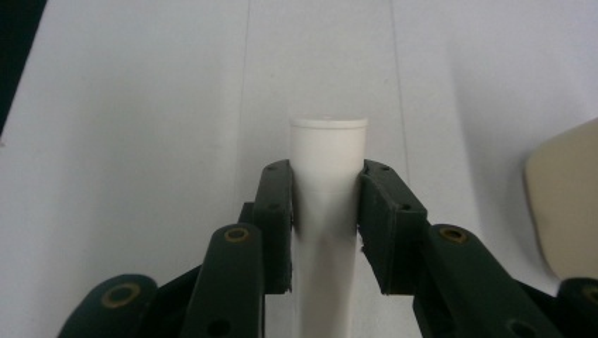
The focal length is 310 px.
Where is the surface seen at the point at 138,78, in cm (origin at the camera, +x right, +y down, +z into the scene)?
(-8.3, -4.7, 15.9)

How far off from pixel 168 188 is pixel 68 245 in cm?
4.7

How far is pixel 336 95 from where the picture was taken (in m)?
0.174

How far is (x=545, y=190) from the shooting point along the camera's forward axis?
157 millimetres

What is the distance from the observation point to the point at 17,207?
0.438ft

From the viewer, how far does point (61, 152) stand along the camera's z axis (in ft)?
0.468

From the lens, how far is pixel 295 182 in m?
0.093

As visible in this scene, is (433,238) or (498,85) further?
(498,85)

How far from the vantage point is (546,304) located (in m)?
0.062

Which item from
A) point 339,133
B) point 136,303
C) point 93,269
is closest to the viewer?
point 136,303

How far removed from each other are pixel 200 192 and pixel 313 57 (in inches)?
3.95

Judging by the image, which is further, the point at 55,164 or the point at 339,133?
the point at 55,164

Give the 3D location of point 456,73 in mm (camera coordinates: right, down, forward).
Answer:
(99, -60, 192)

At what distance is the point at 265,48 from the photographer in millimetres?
176

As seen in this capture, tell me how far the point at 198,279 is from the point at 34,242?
0.394ft

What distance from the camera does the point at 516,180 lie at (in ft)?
0.574

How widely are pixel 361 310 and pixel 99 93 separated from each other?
167 millimetres

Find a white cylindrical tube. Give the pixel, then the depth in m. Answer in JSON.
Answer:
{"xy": [327, 145], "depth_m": 0.088}
